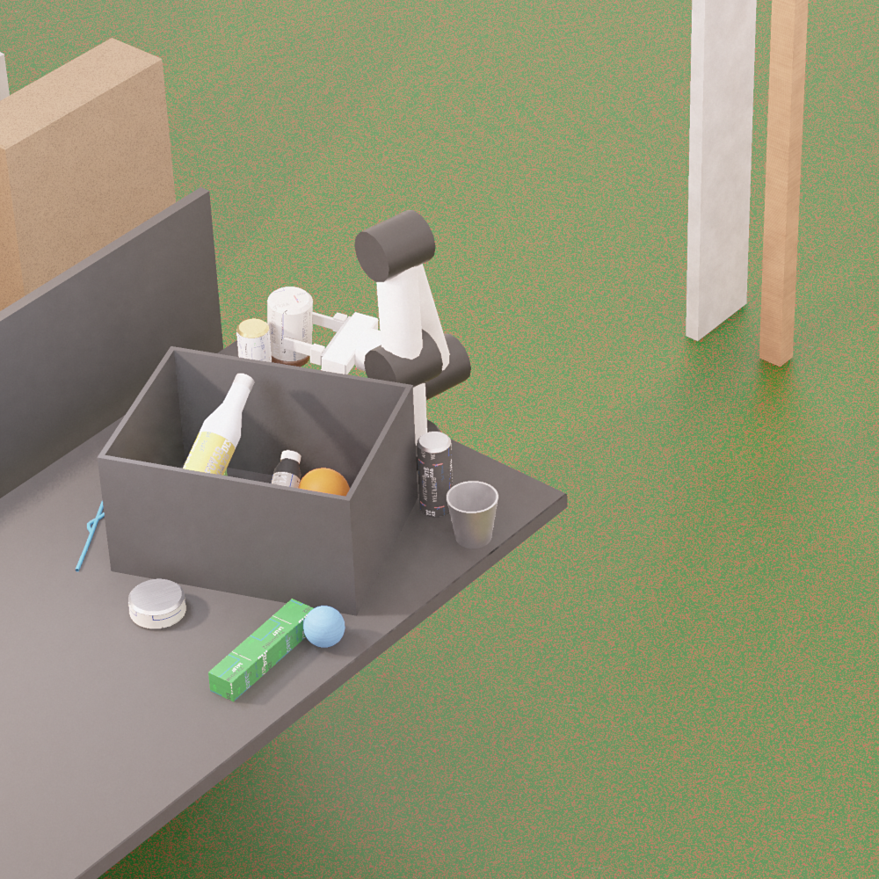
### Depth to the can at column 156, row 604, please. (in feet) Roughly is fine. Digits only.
15

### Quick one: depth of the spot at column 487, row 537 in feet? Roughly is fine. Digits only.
16

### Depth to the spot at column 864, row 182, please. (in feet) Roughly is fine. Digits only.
23

